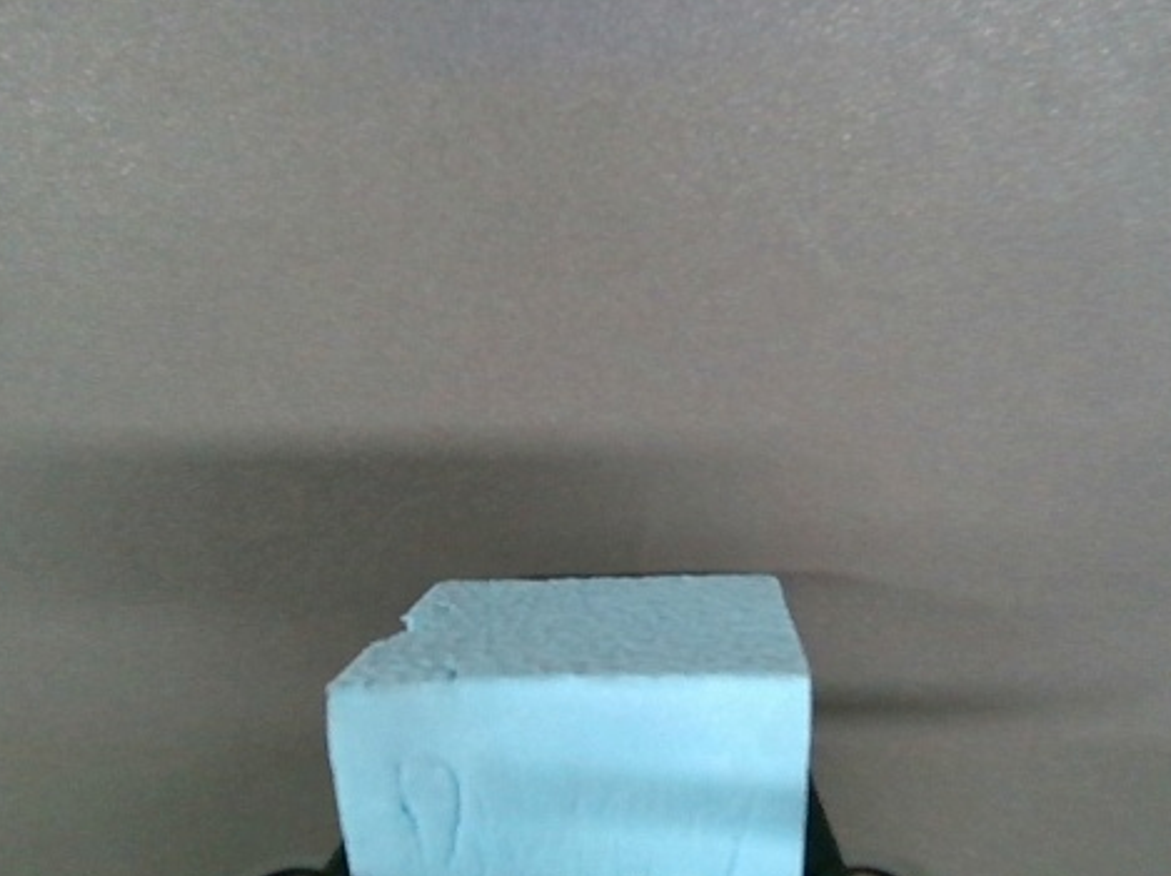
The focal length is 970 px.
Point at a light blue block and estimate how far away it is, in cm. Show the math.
Location: (570, 759)
Endpoints: (343, 823), (802, 823)
Size in pixels = 802 - 343 = 459 px
True size: about 5.3 cm
Depth = focal length * true size / size in pixels = 970 * 5.3 / 459 = 11.2 cm
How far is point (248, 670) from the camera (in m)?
0.193
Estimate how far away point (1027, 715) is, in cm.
19.0
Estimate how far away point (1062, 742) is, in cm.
19.1
